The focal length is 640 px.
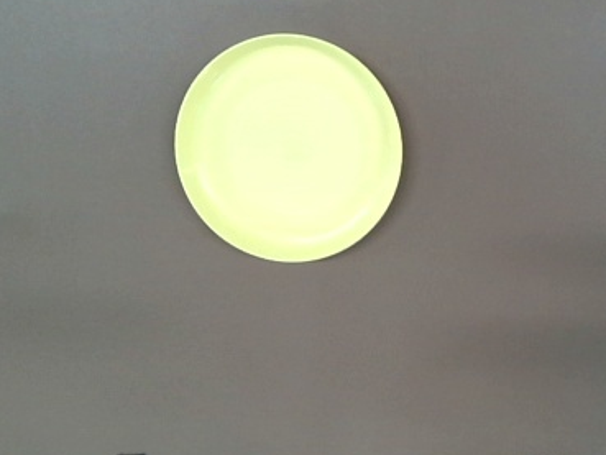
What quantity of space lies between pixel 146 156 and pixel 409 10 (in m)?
0.251

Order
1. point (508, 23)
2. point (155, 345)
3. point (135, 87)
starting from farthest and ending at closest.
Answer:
point (155, 345) > point (135, 87) > point (508, 23)

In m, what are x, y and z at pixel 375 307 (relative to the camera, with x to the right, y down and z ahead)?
(0.065, 0.072, 0.561)

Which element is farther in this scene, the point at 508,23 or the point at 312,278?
the point at 312,278

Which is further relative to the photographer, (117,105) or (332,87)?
(117,105)

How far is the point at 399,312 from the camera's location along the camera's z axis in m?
0.559

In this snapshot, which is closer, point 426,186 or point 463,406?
point 426,186

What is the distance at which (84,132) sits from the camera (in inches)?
22.30

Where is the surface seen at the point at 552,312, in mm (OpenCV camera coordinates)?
(221, 76, 538)

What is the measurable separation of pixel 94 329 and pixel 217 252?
138mm

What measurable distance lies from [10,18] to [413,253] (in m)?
0.385

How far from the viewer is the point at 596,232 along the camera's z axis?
1.701ft

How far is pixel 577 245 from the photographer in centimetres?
52.3

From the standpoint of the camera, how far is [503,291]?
1.774 ft

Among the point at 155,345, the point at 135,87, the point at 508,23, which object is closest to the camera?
the point at 508,23

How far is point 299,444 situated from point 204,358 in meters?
0.120

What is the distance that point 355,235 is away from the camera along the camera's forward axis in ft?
1.758

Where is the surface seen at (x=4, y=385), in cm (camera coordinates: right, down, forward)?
(-27.7, 14.8, 62.8)

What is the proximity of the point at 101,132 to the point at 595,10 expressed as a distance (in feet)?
1.377

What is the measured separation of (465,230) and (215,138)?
0.224m

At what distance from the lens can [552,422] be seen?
21.99 inches

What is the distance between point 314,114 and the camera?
53.0cm

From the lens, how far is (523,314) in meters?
0.542
